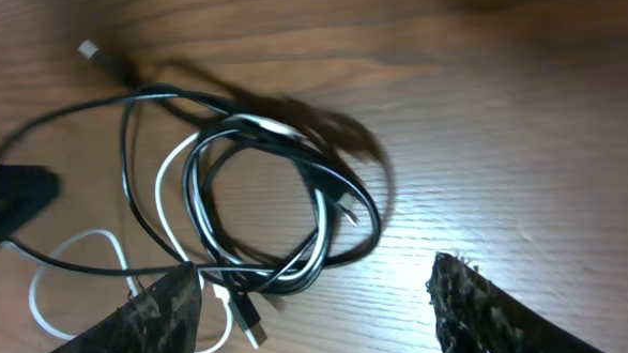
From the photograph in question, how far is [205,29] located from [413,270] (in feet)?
0.59

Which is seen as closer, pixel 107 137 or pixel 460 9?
pixel 460 9

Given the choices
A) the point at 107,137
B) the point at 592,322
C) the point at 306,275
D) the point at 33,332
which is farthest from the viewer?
the point at 33,332

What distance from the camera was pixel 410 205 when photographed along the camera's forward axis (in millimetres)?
180

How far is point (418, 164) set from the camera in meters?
0.17

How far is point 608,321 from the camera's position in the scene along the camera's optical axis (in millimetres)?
158

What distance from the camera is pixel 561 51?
0.448 ft

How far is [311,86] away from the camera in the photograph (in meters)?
0.18

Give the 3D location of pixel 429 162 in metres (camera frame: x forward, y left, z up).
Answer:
(0.169, -0.056, 0.007)

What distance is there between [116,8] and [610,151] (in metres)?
0.28

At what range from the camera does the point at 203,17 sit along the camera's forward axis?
7.78 inches

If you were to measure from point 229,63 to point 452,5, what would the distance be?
12.0 cm

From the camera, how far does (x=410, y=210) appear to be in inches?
7.09

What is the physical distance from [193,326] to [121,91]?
210 mm

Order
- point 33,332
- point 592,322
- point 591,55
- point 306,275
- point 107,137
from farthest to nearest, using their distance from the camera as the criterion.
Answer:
1. point 33,332
2. point 107,137
3. point 306,275
4. point 592,322
5. point 591,55

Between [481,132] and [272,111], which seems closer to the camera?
[481,132]

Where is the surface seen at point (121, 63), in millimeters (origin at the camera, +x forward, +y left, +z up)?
(234, 133, 78)

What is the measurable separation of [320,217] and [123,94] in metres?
0.17

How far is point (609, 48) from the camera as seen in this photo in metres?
0.13

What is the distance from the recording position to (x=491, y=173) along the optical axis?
0.523ft

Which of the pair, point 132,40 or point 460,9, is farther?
point 132,40

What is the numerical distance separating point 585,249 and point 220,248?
0.652 feet

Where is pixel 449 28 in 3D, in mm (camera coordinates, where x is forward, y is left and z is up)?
(149, -59, 64)
